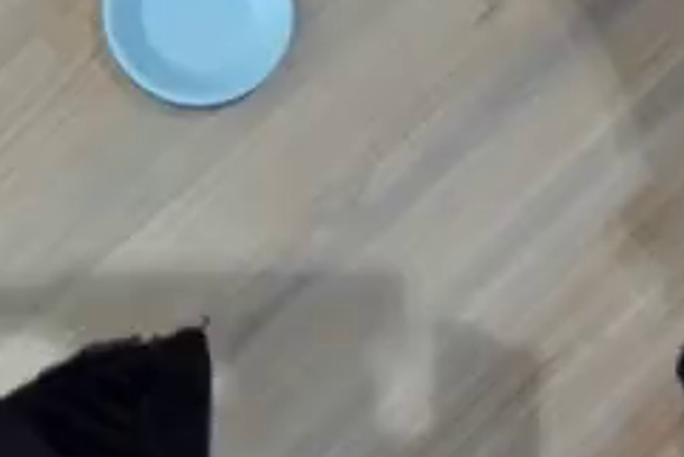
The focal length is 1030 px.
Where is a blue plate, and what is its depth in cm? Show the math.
Position in the image: (197, 12)
Endpoints: (100, 12), (296, 12)
Size in the image = 296 - 100 = 196 px
True size ≈ 8.1 cm
Distance from the camera = focal length * true size / size in the image = 1030 * 8.1 / 196 = 42.6 cm
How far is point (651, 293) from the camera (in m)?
0.446
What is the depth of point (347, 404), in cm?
43.3
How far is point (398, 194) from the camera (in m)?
0.440
